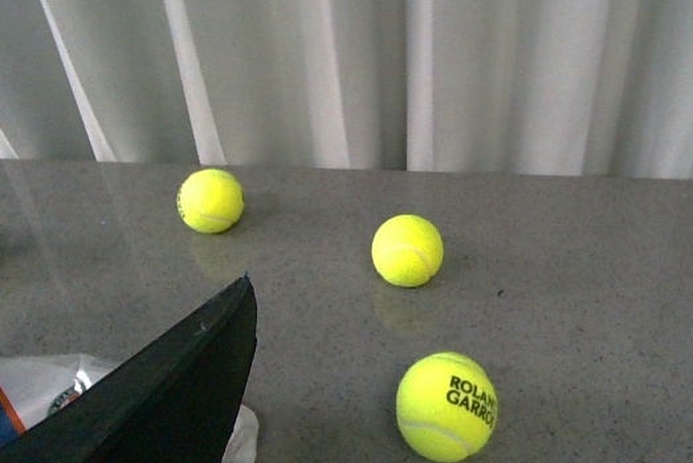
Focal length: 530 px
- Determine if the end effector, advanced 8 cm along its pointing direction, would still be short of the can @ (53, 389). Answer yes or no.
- Yes.
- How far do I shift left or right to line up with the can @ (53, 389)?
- 23.2 cm left.
